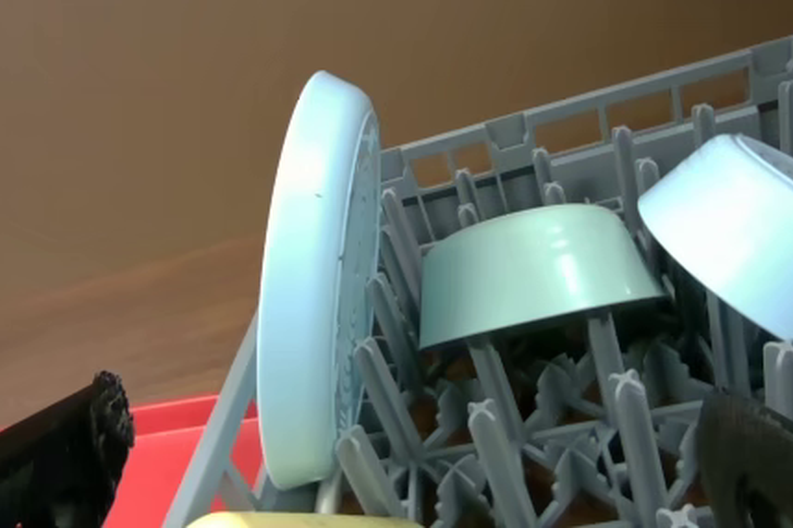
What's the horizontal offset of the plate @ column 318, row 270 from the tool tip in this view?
From here, 1.3 inches to the left.
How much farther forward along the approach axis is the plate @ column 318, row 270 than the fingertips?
4.2 inches more.
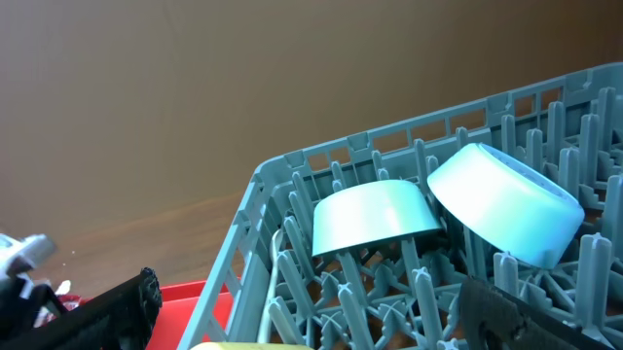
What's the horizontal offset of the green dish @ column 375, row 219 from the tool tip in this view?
From here, 2.0 inches to the right.
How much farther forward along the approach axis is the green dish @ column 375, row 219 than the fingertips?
5.6 inches more.
